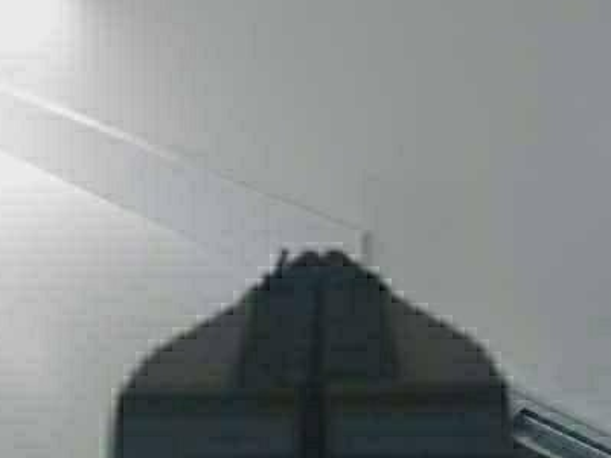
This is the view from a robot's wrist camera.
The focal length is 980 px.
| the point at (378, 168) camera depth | 92.8cm. |
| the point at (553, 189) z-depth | 81.1cm. |
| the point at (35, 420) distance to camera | 84.8cm. |
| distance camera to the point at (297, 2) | 92.9cm. |
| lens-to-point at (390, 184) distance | 92.6cm. |
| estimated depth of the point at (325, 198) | 98.7cm. |
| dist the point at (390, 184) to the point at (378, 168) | 2.0cm. |
